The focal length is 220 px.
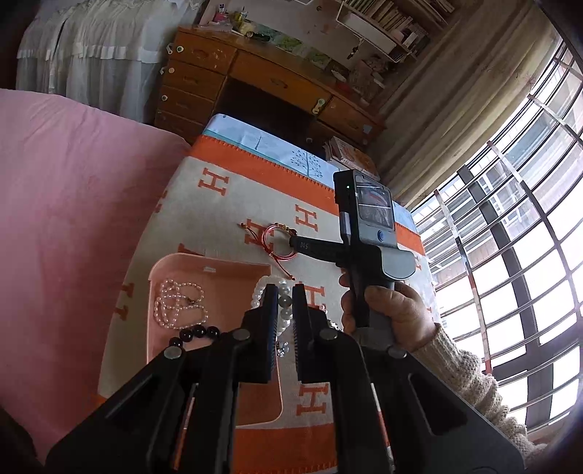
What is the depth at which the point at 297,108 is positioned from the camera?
1.021 m

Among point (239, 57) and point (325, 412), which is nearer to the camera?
point (325, 412)

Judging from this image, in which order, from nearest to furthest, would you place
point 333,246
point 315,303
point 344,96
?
point 333,246, point 315,303, point 344,96

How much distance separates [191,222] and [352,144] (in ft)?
3.542

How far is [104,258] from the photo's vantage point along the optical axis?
0.300 meters

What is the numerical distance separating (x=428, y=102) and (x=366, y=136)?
40.6cm

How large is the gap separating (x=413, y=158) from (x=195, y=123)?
44.12 inches

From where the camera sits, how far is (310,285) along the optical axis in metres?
0.327

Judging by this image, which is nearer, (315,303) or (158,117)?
(315,303)

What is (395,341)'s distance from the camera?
0.188 meters

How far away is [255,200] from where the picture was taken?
367 mm

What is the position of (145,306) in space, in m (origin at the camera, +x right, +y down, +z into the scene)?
(-0.157, 0.087, 0.203)

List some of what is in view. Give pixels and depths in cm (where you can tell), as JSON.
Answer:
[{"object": "black bead bracelet", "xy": [198, 332]}, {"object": "pearl necklace", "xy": [179, 304]}, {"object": "white pearl bracelet", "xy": [259, 291]}, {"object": "red bracelet", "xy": [278, 242]}, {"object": "pink tray", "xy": [218, 265], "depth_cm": 23.9}]

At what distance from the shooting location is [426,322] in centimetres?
18.3

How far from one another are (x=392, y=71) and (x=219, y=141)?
4.525ft

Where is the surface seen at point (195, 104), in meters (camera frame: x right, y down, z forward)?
(-0.480, -0.657, 0.987)

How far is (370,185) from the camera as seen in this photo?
23.7 centimetres

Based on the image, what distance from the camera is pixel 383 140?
1.058 m
